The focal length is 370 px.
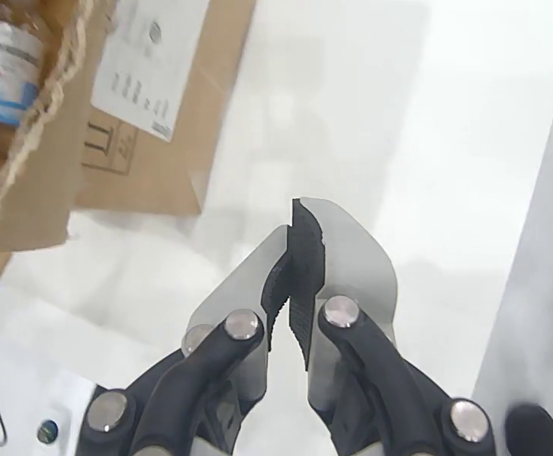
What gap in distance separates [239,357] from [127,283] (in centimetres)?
31.6

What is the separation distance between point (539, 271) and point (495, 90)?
70.3 centimetres

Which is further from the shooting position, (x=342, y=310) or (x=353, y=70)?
(x=353, y=70)

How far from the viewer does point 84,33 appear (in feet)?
0.30

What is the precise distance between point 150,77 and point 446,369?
29.4 cm

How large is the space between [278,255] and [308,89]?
9.22 inches

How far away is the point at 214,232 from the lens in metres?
0.34

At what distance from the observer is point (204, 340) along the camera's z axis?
8.3 centimetres

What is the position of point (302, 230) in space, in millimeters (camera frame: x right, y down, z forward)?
(8, 1, 117)

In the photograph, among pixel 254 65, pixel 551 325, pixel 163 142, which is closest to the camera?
pixel 163 142

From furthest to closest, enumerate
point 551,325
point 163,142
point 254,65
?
point 551,325 → point 254,65 → point 163,142

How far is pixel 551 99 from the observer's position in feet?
0.83

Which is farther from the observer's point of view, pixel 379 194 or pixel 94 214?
pixel 94 214

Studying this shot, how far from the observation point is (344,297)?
3.43 inches

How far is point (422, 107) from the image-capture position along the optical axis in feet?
0.92

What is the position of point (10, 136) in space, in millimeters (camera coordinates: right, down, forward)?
(-263, -90, 365)

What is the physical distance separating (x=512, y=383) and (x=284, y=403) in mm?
742

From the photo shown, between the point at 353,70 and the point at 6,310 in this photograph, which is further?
the point at 6,310

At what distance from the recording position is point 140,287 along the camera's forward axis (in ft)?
1.18

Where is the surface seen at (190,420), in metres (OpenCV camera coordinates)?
(-0.016, 0.035, 0.067)

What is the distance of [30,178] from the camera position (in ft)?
0.32

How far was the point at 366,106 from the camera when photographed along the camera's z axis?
29.5cm
